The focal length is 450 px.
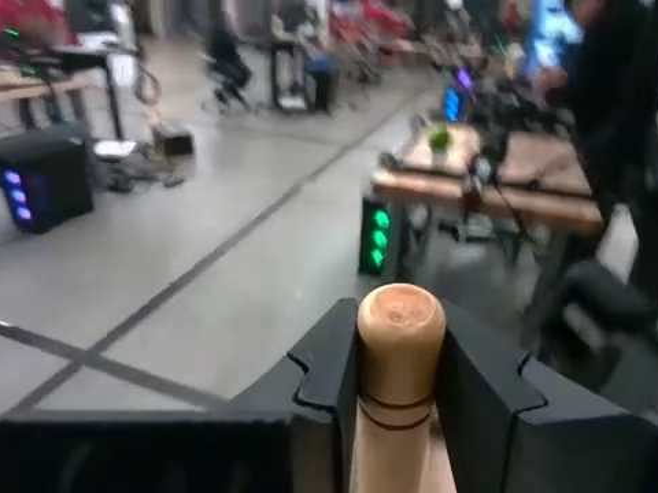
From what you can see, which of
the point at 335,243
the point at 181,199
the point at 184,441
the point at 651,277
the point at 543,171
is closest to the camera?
the point at 184,441

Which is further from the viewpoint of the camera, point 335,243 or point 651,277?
point 335,243

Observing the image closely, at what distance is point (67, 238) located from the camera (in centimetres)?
302.0

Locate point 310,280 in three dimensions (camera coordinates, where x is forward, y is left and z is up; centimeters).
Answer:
(261.4, 10.4, -19.7)

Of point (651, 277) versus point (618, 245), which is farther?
point (618, 245)

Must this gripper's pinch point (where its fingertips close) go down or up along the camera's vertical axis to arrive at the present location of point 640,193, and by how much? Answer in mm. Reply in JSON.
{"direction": "up", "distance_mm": 78}

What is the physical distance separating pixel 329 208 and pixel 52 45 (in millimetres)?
2489

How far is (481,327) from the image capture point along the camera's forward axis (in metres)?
0.085

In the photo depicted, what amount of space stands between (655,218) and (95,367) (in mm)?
2102

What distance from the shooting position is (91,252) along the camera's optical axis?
286.1 centimetres

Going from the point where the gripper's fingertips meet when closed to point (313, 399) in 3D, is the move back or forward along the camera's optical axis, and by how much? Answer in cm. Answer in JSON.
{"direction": "back", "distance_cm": 4.7}

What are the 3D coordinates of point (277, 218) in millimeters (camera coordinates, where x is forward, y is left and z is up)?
(3347, 378, 209)

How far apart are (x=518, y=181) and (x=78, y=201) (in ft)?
9.904

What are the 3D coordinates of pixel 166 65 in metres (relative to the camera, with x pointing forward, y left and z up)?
(6.130, 2.197, 2.466)

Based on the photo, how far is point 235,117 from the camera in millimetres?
5935

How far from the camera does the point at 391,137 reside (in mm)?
5269

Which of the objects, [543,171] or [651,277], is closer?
[651,277]

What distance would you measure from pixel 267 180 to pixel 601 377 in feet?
12.920

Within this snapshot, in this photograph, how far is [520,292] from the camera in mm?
2413

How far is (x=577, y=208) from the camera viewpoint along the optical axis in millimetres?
1458

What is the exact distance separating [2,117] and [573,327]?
14.040ft

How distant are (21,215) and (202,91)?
147.72 inches

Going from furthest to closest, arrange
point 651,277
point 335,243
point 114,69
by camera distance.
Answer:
point 114,69 > point 335,243 > point 651,277

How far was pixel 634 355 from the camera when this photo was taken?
19.6 centimetres

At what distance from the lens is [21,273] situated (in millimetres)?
2628

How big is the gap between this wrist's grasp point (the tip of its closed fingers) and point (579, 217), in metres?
1.529

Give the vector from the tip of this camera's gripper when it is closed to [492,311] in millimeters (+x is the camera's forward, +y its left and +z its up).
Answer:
(2142, -833, -317)
